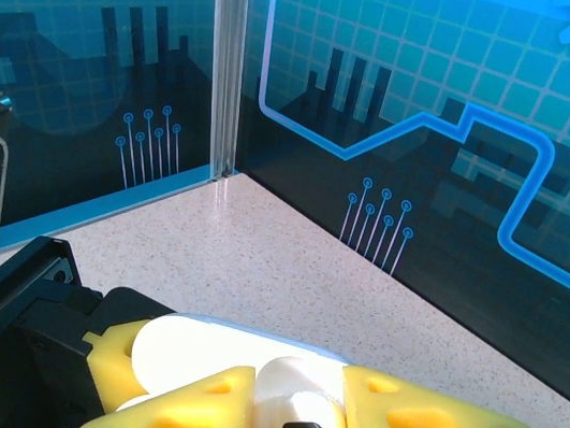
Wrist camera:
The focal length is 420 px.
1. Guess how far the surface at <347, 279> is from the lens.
Approx. 659 millimeters
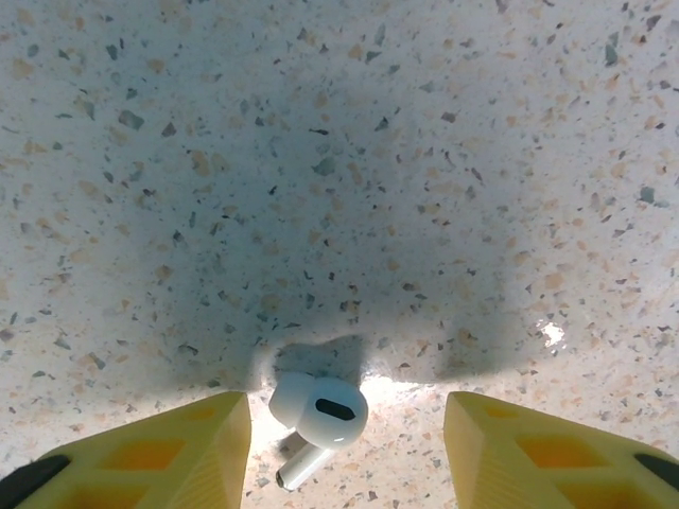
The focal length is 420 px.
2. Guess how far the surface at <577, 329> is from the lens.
Approx. 100 millimeters
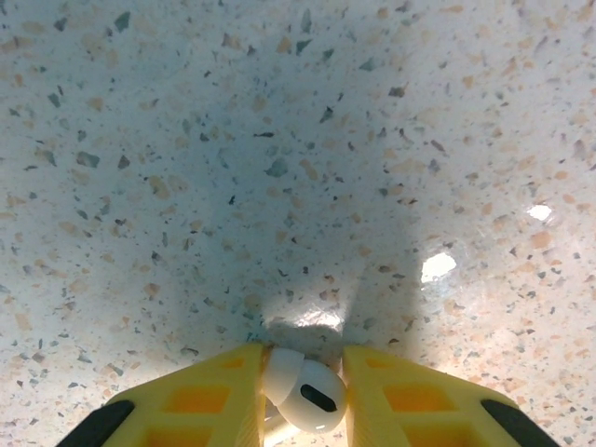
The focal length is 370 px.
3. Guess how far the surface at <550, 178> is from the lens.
Approx. 74 millimeters
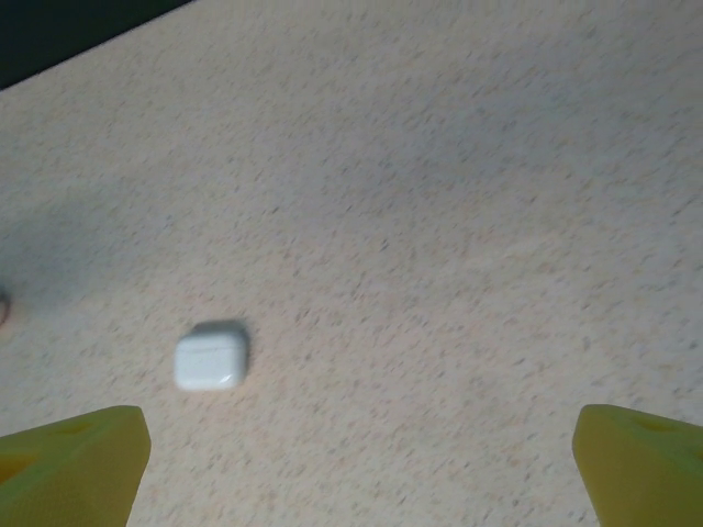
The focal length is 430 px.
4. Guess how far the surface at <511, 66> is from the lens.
Approx. 344 millimeters
